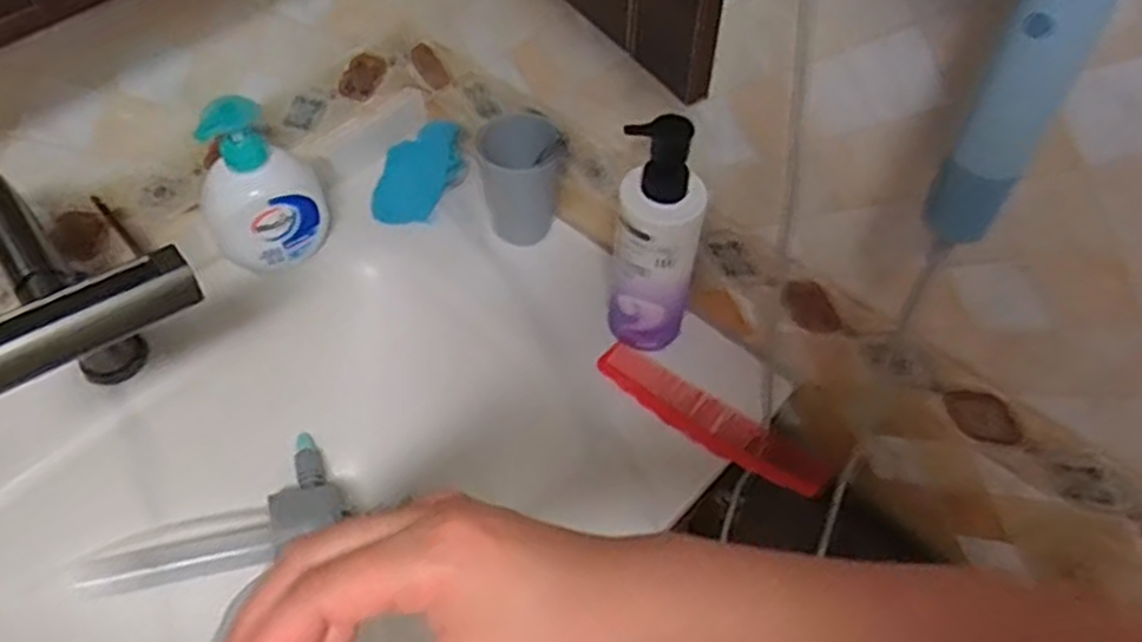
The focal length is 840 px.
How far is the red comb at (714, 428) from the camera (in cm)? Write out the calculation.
Endpoints: (599, 357), (825, 490)
Actual span ≈ 22.0 cm
Span in pixels = √((825 − 599)² + (490 − 357)²) = 262 px
Distance from the camera = focal length × actual span / span in pixels = 840 × 22.0 / 262 = 70.5 cm
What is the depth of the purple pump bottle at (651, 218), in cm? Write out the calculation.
Endpoints: (670, 113), (649, 351)
Actual span ≈ 19.4 cm
Span in pixels = √((670 − 649)² + (351 − 113)²) = 239 px
Distance from the camera = focal length × actual span / span in pixels = 840 × 19.4 / 239 = 68.2 cm
